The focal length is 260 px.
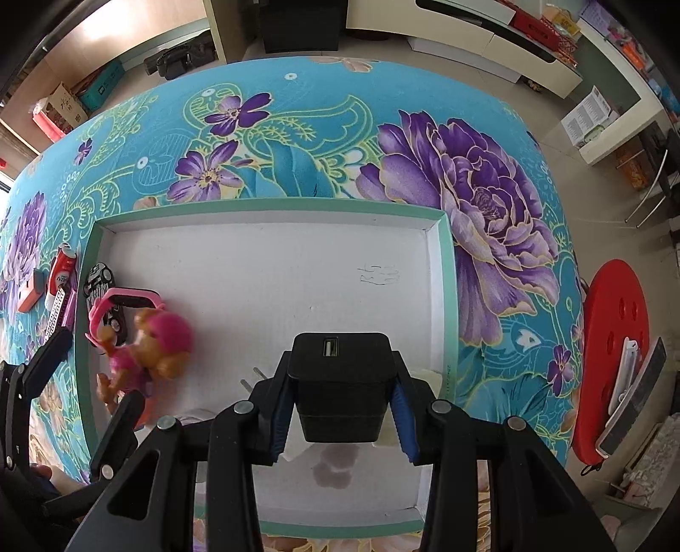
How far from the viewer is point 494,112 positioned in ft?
0.707

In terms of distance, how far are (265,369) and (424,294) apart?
0.398 feet

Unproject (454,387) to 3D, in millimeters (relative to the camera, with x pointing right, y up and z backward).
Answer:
(70, -58, -140)

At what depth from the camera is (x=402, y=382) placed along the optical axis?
0.308ft

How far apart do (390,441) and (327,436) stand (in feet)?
0.140

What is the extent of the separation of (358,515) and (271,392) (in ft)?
0.520

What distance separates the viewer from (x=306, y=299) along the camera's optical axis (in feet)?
0.567

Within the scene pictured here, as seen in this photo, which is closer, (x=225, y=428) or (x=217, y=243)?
(x=225, y=428)

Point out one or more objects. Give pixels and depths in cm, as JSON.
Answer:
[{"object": "black charger block", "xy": [339, 378], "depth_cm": 9.1}, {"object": "tray", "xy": [264, 263], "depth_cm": 17.5}]

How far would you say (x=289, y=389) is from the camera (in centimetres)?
9.2

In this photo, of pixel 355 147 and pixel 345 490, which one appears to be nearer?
pixel 345 490

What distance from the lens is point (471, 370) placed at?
0.168m

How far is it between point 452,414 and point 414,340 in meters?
0.102

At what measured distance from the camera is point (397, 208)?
0.161 m

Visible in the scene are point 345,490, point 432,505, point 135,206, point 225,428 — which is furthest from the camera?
point 135,206

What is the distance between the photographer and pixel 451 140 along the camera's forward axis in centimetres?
19.7

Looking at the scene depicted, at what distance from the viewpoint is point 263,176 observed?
18.7 cm

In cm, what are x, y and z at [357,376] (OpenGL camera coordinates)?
(0.7, -3.1, -9.2)
